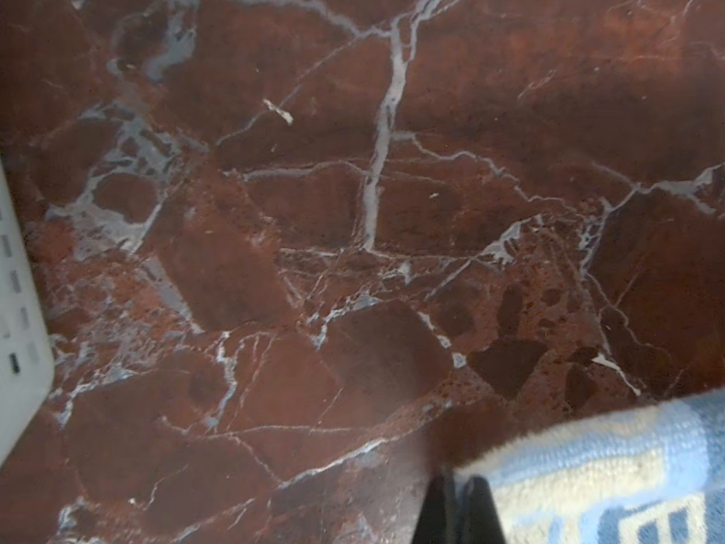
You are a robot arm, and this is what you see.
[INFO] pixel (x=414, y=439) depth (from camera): 19.6 cm
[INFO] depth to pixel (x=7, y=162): 18.7 cm
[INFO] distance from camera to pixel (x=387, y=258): 18.7 cm
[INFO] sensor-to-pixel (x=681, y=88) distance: 17.5 cm
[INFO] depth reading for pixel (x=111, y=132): 18.5 cm
